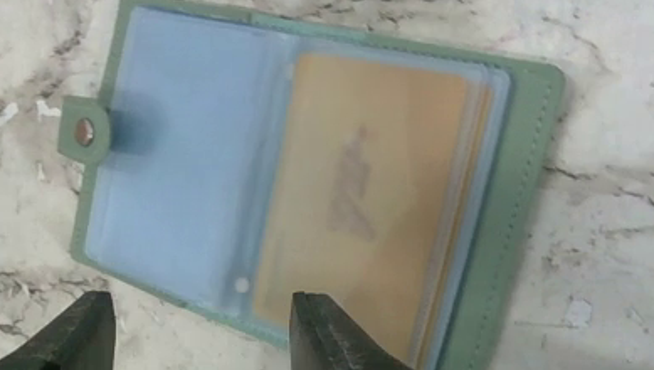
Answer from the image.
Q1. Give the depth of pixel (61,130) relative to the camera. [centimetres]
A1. 26.6 cm

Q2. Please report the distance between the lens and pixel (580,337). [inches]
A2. 8.0 in

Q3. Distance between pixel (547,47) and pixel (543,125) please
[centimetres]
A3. 2.2 cm

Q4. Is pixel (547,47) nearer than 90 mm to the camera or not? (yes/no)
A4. no

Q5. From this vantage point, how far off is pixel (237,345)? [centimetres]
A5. 25.0 cm

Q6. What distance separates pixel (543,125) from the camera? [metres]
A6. 0.202 m

